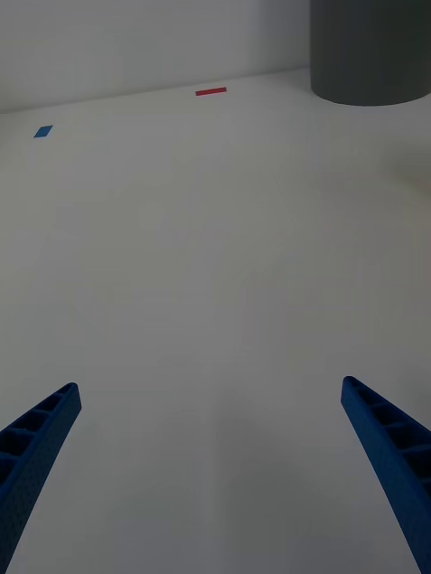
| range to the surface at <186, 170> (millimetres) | 371 |
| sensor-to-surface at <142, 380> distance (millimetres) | 208 |
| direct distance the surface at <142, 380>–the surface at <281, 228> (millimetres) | 162 |
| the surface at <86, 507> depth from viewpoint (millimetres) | 164 |
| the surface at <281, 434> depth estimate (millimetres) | 177 |
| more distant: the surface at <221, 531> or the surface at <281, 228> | surface at <281, 228> |
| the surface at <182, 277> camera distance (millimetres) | 263 |
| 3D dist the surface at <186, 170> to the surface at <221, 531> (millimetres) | 318 |
